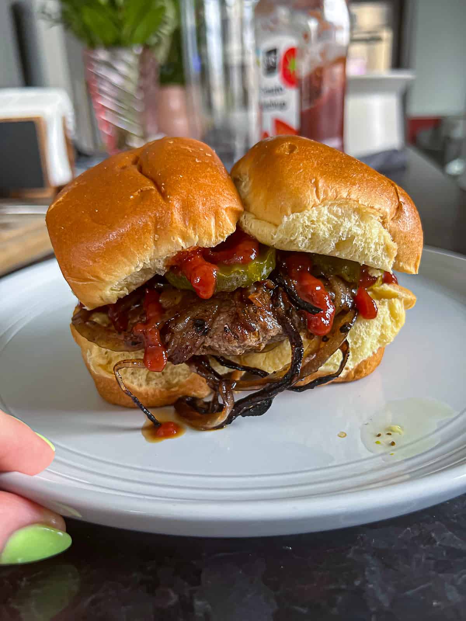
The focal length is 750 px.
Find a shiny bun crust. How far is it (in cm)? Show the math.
Location: (139, 216)
Endpoints: (59, 262), (223, 167)
Apparent size = sqrt((223 - 59)**2 + (262 - 167)**2) = 190 px
Real size ~ 6.1 cm
Depth = focal length * real size / apparent size = 750 * 6.1 / 190 = 24.1 cm
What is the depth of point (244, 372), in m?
0.264
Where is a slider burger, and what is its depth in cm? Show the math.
Location: (233, 273)
Endpoints: (71, 285), (419, 257)
Apparent size = sqrt((419 - 71)**2 + (285 - 257)**2) = 349 px
Real size ~ 11.6 cm
Depth = focal length * real size / apparent size = 750 * 11.6 / 349 = 24.9 cm
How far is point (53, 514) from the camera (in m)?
0.194
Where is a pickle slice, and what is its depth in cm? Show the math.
Location: (233, 273)
Endpoints: (170, 284), (275, 265)
Apparent size = sqrt((275 - 170)**2 + (284 - 265)**2) = 107 px
Real size ~ 3.5 cm
Depth = focal length * real size / apparent size = 750 * 3.5 / 107 = 24.5 cm
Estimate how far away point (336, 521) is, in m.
0.186
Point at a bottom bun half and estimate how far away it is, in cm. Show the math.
Location: (270, 361)
Endpoints: (96, 384), (401, 326)
Apparent size = sqrt((401 - 96)**2 + (384 - 326)**2) = 310 px
Real size ~ 10.9 cm
Depth = focal length * real size / apparent size = 750 * 10.9 / 310 = 26.4 cm
